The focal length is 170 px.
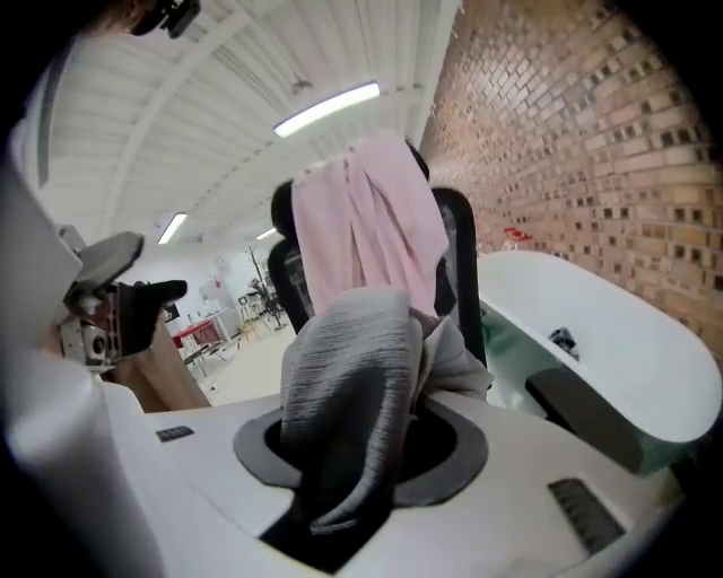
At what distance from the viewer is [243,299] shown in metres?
2.96

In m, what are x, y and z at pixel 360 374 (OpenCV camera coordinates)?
(-0.001, 0.036, 0.069)

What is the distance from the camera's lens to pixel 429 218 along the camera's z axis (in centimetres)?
24.0

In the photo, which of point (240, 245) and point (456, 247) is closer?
point (456, 247)

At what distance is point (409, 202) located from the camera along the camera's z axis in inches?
9.65

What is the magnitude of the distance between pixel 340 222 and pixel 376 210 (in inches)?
2.72

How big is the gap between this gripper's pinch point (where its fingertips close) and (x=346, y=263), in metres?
0.22

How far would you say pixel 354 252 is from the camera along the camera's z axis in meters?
0.30

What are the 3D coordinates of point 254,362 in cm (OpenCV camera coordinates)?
(-159.4, 103.8, 213.0)

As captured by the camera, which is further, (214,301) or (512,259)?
(214,301)

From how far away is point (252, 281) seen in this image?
399.7cm

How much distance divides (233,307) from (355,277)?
504.8cm

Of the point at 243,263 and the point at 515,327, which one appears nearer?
the point at 515,327

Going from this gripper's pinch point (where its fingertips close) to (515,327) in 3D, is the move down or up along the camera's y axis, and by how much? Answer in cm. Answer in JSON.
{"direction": "down", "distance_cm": 7.7}

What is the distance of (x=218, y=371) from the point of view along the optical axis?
208.1 cm

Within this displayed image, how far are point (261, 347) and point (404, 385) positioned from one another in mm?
3269

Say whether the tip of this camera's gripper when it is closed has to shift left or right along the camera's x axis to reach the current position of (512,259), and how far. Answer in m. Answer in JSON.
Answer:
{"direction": "right", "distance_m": 1.003}

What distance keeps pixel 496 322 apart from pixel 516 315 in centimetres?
9.8

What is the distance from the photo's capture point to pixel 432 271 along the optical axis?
277 millimetres

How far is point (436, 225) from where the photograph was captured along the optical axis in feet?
0.79

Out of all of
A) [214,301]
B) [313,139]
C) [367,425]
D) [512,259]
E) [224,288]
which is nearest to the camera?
[367,425]

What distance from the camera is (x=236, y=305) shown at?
4.08 m

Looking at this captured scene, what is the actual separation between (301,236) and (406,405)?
0.34 meters

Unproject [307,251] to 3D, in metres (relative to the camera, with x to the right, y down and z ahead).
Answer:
(-0.111, -0.080, 0.321)

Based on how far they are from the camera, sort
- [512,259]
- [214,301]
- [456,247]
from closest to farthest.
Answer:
[456,247]
[512,259]
[214,301]

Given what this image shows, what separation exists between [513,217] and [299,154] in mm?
3246

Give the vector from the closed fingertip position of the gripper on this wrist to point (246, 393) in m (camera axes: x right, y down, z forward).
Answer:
(-1.275, 1.059, 1.375)
